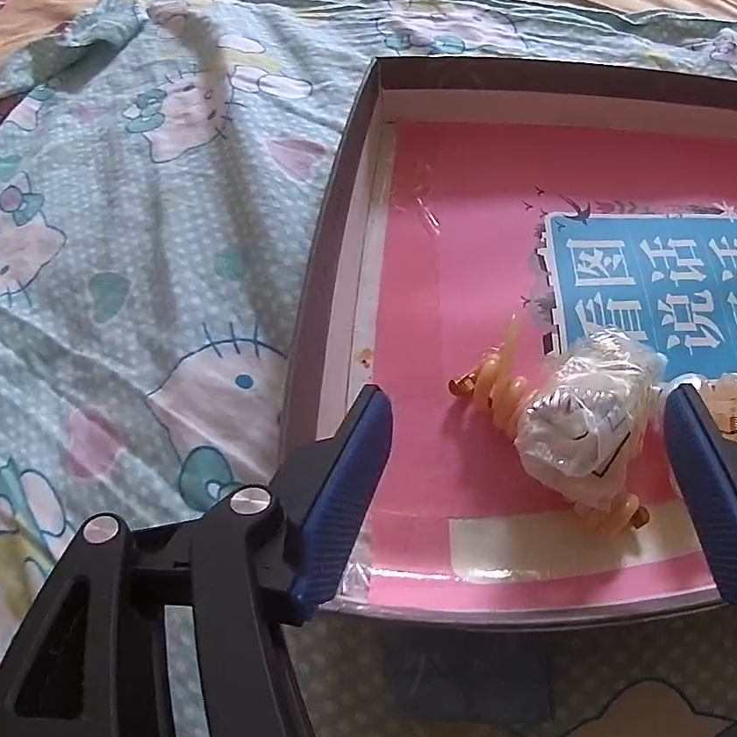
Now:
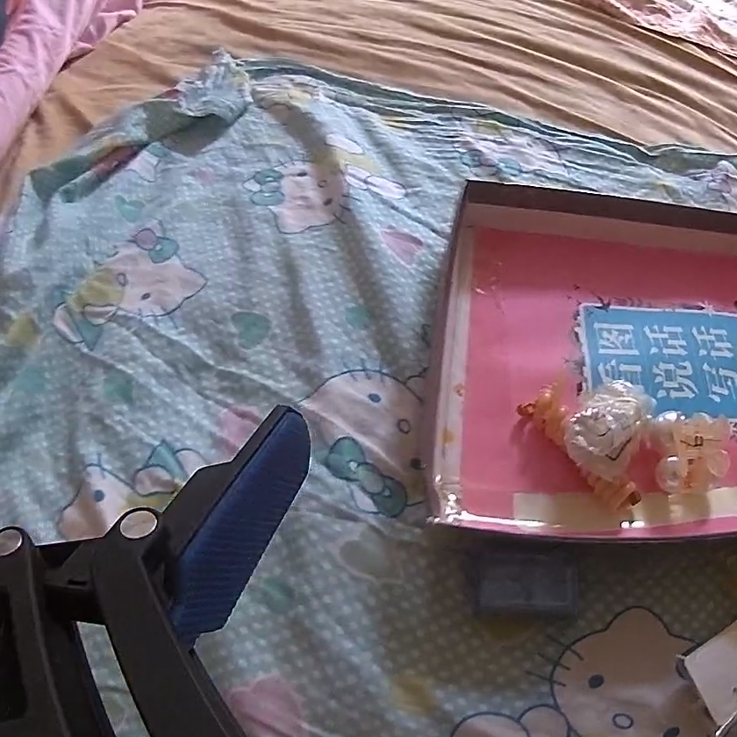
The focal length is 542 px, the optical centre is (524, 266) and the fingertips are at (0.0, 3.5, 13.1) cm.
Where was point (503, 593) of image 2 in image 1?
[432, 697]
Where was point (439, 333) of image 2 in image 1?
[321, 277]
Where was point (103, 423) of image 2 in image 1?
out of view
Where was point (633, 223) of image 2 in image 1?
[616, 100]
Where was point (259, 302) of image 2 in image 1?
[118, 257]
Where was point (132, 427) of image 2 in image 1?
out of view
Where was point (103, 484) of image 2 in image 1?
out of view
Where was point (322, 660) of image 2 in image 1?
out of view
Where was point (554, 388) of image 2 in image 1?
[503, 351]
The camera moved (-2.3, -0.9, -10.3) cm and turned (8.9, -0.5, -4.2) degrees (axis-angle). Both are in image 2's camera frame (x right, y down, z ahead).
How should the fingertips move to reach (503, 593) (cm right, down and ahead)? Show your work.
Same point in image 1: (432, 697)
Lens distortion: too large to triangulate
Depth ≈ 19.0 cm
Right of the camera ≈ -0.9 cm
Down from the camera ≈ 13.2 cm
From the fingertips = (right, down, depth) - fingertips = (-0.9, 13.2, 19.0) - (0.0, 3.5, 13.1) = (-0.9, 9.7, 5.9) cm
Between the fingers? no
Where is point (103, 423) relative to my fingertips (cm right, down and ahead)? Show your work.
Same point in image 1: out of view, so can't triangulate
Depth ≈ 21.3 cm
Right of the camera ≈ -22.3 cm
Down from the camera ≈ 8.3 cm
From the fingertips = (right, down, depth) - fingertips = (-22.3, 8.3, 21.3) - (0.0, 3.5, 13.1) = (-22.3, 4.8, 8.2) cm
Between the fingers? no
